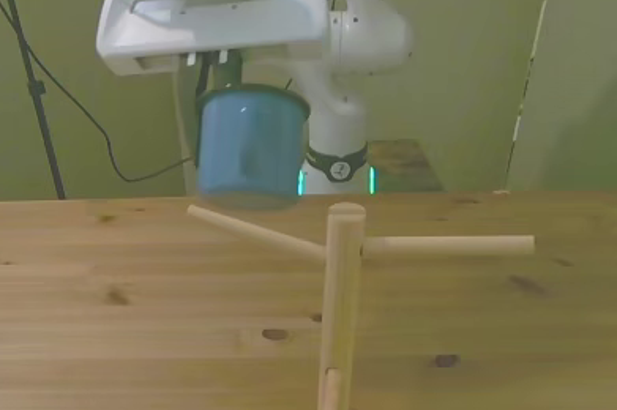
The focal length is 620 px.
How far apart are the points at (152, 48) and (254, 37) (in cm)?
9.6
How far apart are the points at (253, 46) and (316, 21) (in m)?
0.064
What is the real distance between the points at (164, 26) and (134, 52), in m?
0.036
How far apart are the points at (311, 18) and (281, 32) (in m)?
0.026
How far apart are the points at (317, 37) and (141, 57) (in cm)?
15.7
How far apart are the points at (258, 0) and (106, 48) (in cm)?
13.6
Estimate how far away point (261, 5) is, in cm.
50.6
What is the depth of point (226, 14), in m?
0.511
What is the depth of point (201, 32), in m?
0.512
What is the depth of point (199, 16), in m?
0.516
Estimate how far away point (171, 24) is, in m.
0.520
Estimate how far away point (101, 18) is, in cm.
53.6
